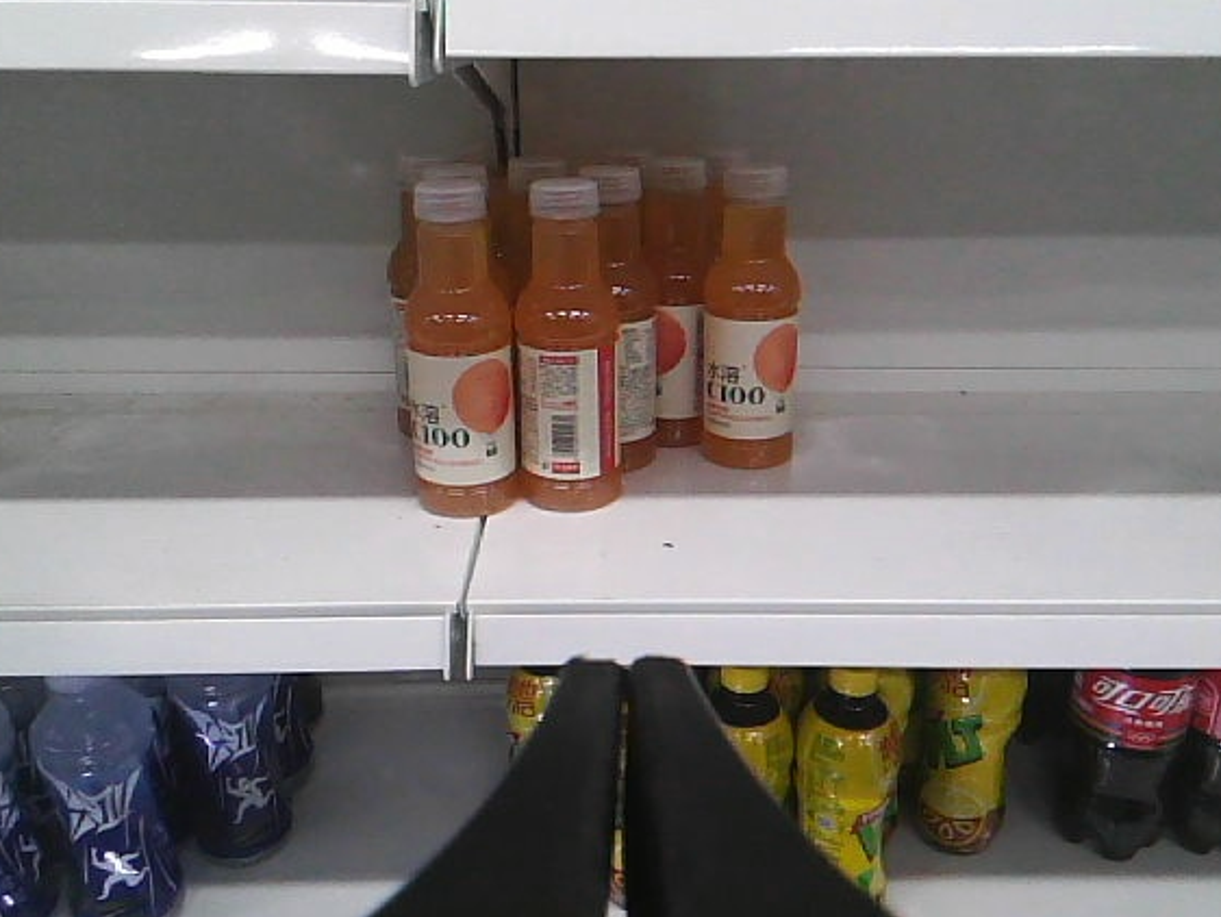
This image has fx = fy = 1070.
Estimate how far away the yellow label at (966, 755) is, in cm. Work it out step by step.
Real size ≈ 5.6 cm
Edges: (927, 748), (1003, 763)
Size in the image = √((1003 - 927)² + (763 - 748)²) = 77 px
Distance from the camera = focal length · real size / size in the image = 1070 · 5.6 / 77 = 77.8 cm
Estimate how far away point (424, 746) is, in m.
0.92
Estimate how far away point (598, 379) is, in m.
0.64
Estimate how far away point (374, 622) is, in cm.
56.3
